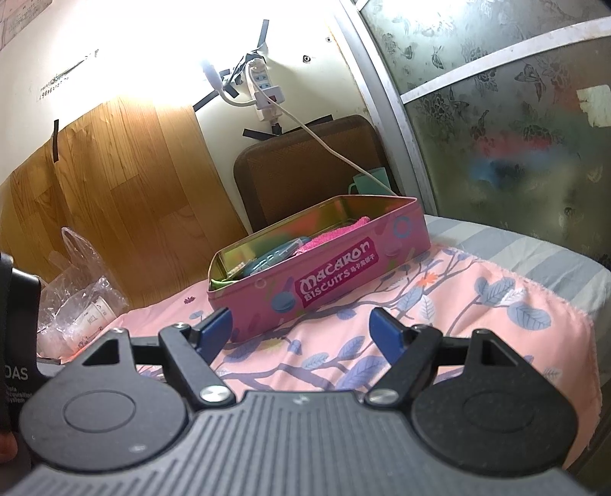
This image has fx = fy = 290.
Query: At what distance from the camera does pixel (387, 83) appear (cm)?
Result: roughly 53.3 centimetres
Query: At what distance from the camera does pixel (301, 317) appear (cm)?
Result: roughly 31.6 centimetres
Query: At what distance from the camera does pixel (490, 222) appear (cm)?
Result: roughly 48.0 centimetres
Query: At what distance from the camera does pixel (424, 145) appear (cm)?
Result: roughly 56.4 centimetres
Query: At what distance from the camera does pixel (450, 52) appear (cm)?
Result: roughly 35.4 centimetres
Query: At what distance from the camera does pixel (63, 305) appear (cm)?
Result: roughly 49.9 centimetres
